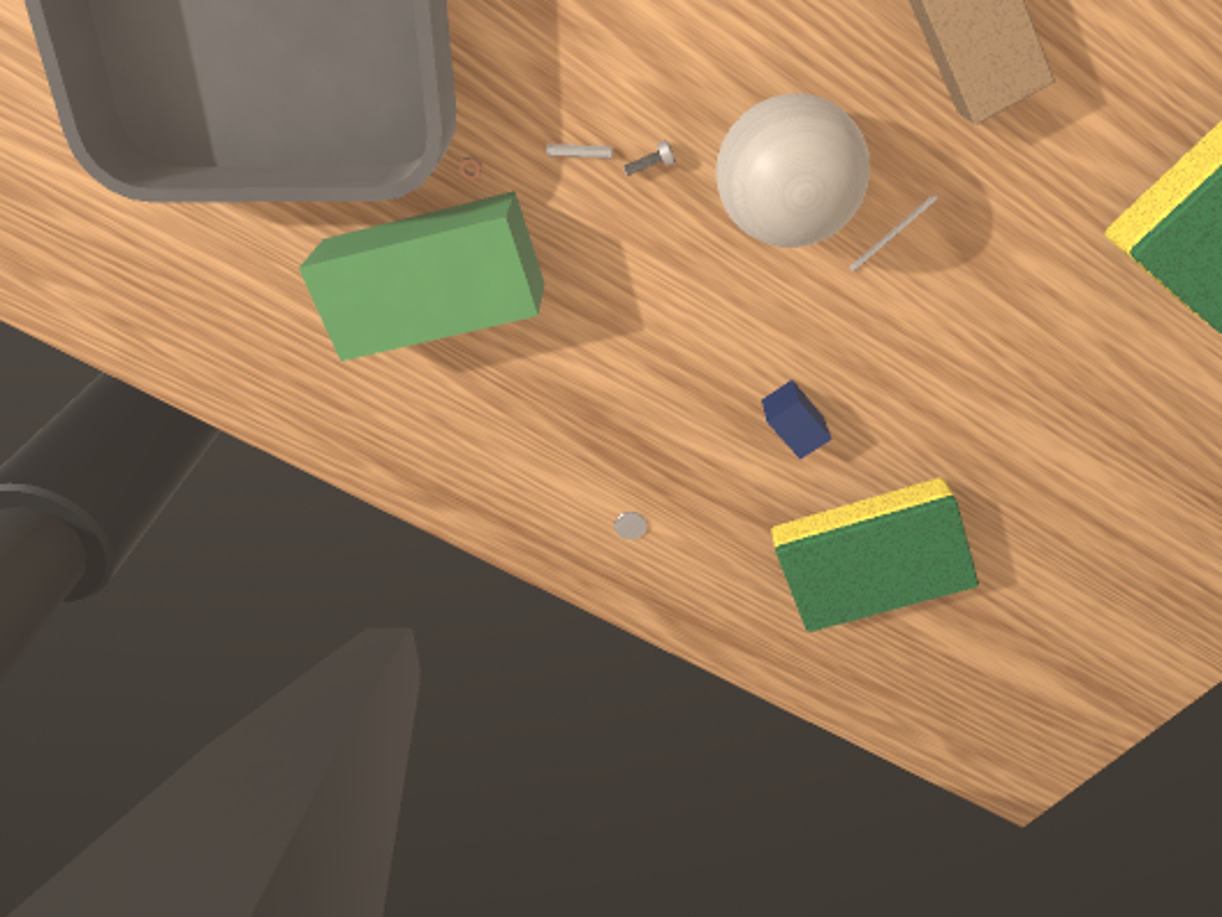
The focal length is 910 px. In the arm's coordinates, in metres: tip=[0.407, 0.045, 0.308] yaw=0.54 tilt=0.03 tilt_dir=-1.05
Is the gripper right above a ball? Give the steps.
Ball: pixel (792, 170)
Spot straight below the gripper: (691, 69)
Gap right in the image ≈ 0.038 m
Gap up in the image ≈ -0.031 m
Image right, in the arm's axes = (cos(yaw), sin(yaw)) = (cos(0.54), sin(0.54)) = (0.858, 0.514)
Image up, in the arm's axes = (-sin(yaw), cos(yaw)) = (-0.514, 0.858)
Move = gap right × image right + gap up × image up = 0.038 × (0.858, 0.514) + (-0.031) × (-0.514, 0.858) = (0.049, -0.007) m
Goal = tip + move = (0.407, 0.045) + (0.049, -0.007) = (0.456, 0.038) m
Distance to move = √(0.049² + (-0.007)²) = 0.049 m
Lined up (within 0.02 m)? 0.049 ≥ 0.02, so no
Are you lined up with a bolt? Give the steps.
Bolt: pixel (651, 158)
Spot straight below the gripper: (691, 69)
Gap right in the image ≈ -0.020 m
Gap up in the image ≈ -0.038 m
Image right, in the arm's axes = (cos(yaw), sin(yaw)) = (cos(0.54), sin(0.54)) = (0.858, 0.514)
Image up, in the arm's axes = (-sin(yaw), cos(yaw)) = (-0.514, 0.858)
Move = gap right × image right + gap up × image up = -0.020 × (0.858, 0.514) + (-0.038) × (-0.514, 0.858) = (0.002, -0.043) m
Goal = tip + move = (0.407, 0.045) + (0.002, -0.043) = (0.409, 0.002) m
Distance to move = √(0.002² + (-0.043)²) = 0.043 m
Lined up (within 0.02 m)? 0.043 ≥ 0.02, so no
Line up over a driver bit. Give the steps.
Driver bit: pixel (579, 151)
Spot straight below the gripper: (691, 69)
Gap right in the image ≈ -0.053 m
Gap up in the image ≈ -0.034 m
Image right, in the arm's axes = (cos(yaw), sin(yaw)) = (cos(0.54), sin(0.54)) = (0.858, 0.514)
Image up, in the arm's axes = (-sin(yaw), cos(yaw)) = (-0.514, 0.858)
Move = gap right × image right + gap up × image up = -0.053 × (0.858, 0.514) + (-0.034) × (-0.514, 0.858) = (-0.028, -0.056) m
Goal = tip + move = (0.407, 0.045) + (-0.028, -0.056) = (0.379, -0.011) m
Distance to move = √((-0.028)² + (-0.056)²) = 0.063 m
Lined up before moving (within 0.02 m)? 0.063 ≥ 0.02, so no
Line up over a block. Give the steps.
Block: pixel (424, 276)
Spot straight below the gripper: (691, 69)
Gap right in the image ≈ -0.128 m
Gap up in the image ≈ -0.082 m
Image right, in the arm's axes = (cos(yaw), sin(yaw)) = (cos(0.54), sin(0.54)) = (0.858, 0.514)
Image up, in the arm's axes = (-sin(yaw), cos(yaw)) = (-0.514, 0.858)
Move = gap right × image right + gap up × image up = -0.128 × (0.858, 0.514) + (-0.082) × (-0.514, 0.858) = (-0.068, -0.136) m
Goal = tip + move = (0.407, 0.045) + (-0.068, -0.136) = (0.339, -0.091) m
Distance to move = √((-0.068)² + (-0.136)²) = 0.152 m
Lined up before moving (within 0.02 m)? 0.152 ≥ 0.02, so no
